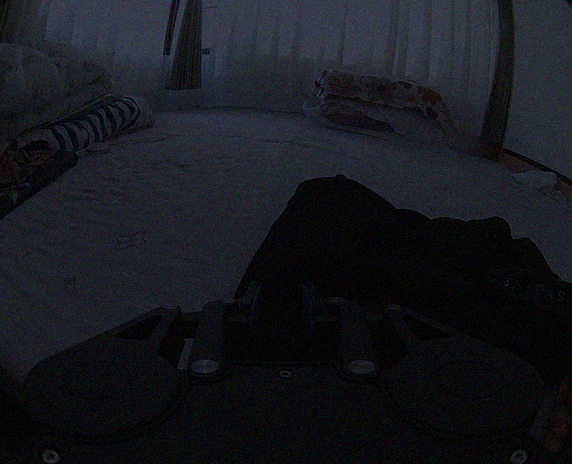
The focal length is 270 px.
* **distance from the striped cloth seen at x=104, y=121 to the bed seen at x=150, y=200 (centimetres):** 56.1
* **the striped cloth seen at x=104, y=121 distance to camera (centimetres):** 62.5
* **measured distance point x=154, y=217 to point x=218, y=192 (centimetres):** 10.1
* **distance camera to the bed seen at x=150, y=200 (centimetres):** 31.0
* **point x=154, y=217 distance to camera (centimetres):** 27.1
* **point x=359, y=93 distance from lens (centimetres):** 114.4
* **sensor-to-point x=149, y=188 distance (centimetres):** 34.1
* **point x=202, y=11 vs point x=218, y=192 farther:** point x=202, y=11
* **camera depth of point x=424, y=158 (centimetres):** 86.2
